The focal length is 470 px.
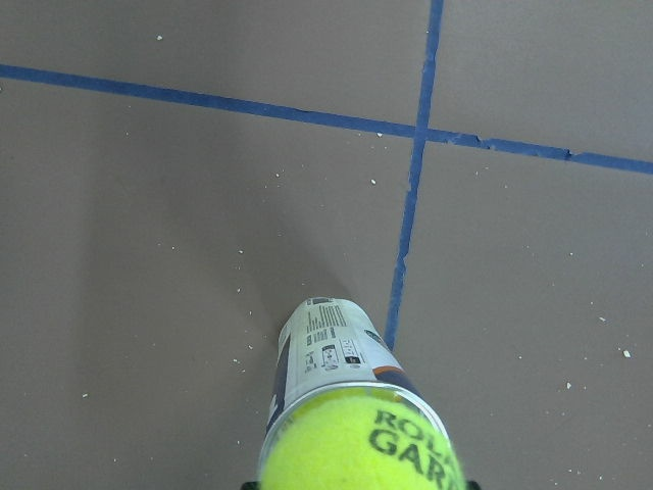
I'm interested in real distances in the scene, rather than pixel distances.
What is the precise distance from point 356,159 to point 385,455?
0.861ft

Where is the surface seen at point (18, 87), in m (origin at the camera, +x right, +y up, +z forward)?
(-0.238, 0.123, 0.364)

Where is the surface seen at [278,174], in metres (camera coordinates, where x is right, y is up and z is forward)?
(-0.039, 0.058, 0.379)

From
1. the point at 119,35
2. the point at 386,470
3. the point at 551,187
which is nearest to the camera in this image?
the point at 386,470

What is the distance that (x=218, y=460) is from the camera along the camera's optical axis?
39.6 cm

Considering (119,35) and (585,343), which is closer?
(119,35)

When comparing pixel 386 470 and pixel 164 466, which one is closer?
pixel 386 470

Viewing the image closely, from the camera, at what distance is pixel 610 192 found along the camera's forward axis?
39.5 cm

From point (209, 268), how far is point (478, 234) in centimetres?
22.1

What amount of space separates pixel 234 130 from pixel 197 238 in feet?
0.30

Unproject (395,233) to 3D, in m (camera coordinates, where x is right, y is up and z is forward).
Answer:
(0.056, 0.011, 0.388)

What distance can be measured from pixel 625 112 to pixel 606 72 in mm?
37

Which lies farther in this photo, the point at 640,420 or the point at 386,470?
the point at 640,420

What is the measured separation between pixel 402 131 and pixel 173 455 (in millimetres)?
327

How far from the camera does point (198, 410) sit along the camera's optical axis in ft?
1.28

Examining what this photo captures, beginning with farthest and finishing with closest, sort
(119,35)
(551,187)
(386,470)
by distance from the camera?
(551,187), (119,35), (386,470)

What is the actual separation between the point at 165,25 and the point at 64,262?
0.665ft

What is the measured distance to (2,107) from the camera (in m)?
0.36

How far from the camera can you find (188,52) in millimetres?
368

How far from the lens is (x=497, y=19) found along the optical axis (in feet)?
1.24

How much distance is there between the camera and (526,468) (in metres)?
0.41

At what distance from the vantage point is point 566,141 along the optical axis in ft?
1.28

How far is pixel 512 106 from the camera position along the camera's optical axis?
385 mm
